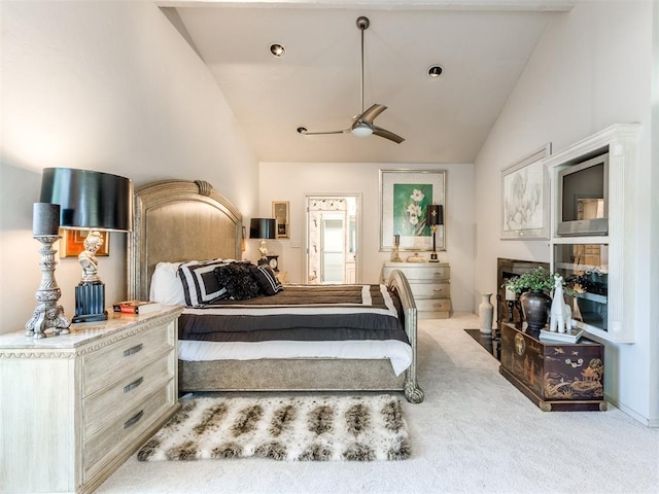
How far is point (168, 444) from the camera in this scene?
1912mm

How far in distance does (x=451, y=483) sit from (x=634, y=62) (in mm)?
2918

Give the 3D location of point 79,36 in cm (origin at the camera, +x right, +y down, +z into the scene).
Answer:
(-157, -133, 212)

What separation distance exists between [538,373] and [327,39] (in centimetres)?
372

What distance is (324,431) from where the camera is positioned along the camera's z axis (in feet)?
6.66

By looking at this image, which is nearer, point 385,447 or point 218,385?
point 385,447

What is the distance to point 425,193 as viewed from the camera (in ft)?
19.2

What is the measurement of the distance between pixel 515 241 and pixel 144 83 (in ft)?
14.4

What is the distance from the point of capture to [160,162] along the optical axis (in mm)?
2977

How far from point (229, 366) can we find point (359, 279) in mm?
3606

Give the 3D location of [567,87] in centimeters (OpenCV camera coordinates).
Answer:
(221, -147, 312)

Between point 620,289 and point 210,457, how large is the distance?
275 centimetres

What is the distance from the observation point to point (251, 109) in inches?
183

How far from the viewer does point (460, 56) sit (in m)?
3.81

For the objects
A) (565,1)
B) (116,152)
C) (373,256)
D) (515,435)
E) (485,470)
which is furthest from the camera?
(373,256)

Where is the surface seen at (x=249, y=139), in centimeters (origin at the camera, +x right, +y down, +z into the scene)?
(-124, -168, 525)

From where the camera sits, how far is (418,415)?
2289 millimetres

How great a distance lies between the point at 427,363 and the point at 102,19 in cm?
380

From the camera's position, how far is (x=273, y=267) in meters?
5.24

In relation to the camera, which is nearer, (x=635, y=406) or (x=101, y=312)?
(x=101, y=312)

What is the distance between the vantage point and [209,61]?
3.84 metres

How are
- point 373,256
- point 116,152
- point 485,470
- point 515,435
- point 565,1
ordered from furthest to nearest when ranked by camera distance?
point 373,256 → point 565,1 → point 116,152 → point 515,435 → point 485,470

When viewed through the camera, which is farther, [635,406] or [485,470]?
[635,406]
